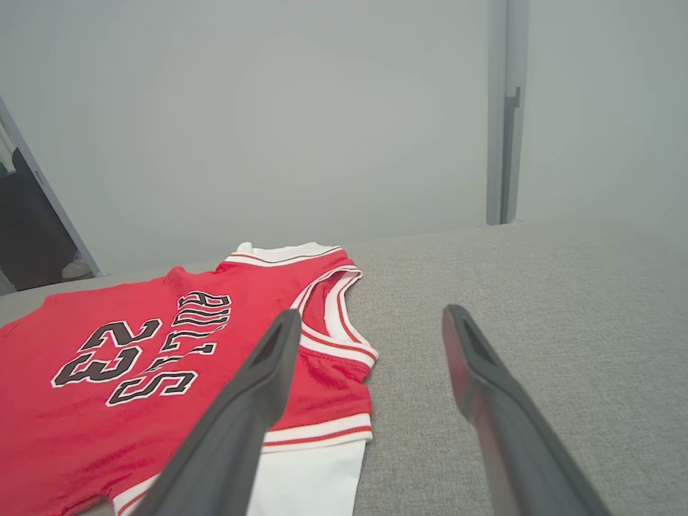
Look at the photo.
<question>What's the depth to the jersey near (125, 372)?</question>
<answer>The depth is 12.0 in.</answer>
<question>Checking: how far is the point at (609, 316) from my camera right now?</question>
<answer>The point at (609, 316) sits about 10.5 in away.</answer>
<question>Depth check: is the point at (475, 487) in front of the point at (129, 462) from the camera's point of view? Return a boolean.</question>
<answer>true</answer>
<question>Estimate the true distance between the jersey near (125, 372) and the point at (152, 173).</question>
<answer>It's about 23.4 in.</answer>
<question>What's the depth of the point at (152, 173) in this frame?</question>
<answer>I'd say 30.9 in.</answer>
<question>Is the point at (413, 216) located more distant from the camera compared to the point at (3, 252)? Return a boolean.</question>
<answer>false</answer>
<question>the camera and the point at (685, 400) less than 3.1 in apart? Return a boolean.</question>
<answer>false</answer>
